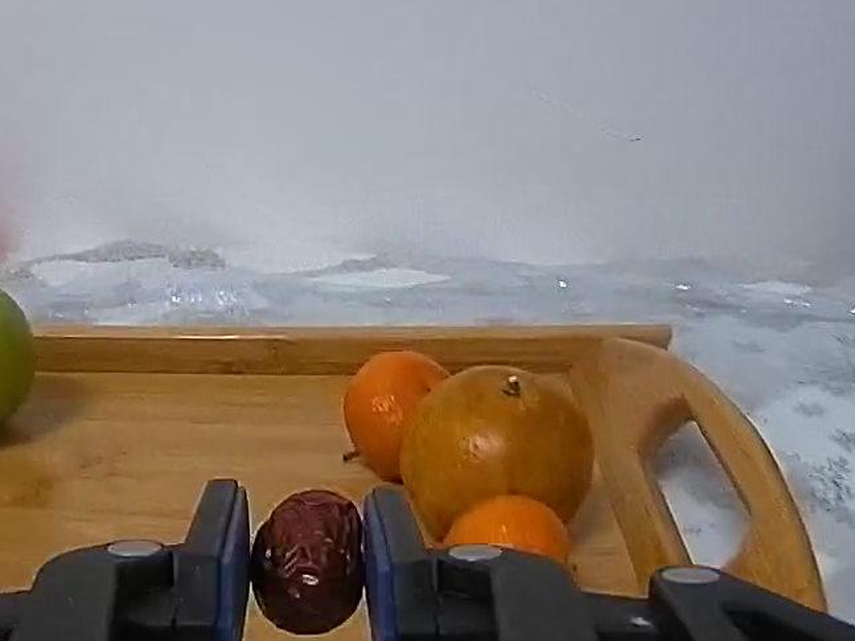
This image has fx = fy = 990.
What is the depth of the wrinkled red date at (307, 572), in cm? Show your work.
Physical size ≈ 2.0 cm
Edges: (307, 490), (307, 633)
Size in pixels = 633 - 490 = 143 px
Distance = focal length · physical size / size in pixels = 990 · 2.0 / 143 = 13.8 cm
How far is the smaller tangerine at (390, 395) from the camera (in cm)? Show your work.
Physical size ≈ 3.8 cm
Edges: (359, 459), (412, 350)
Size in pixels = √((412 - 359)² + (459 - 350)²) = 121 px
Distance = focal length · physical size / size in pixels = 990 · 3.8 / 121 = 31.1 cm
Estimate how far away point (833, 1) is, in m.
0.612
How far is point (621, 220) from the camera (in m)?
0.671
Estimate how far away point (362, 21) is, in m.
0.649
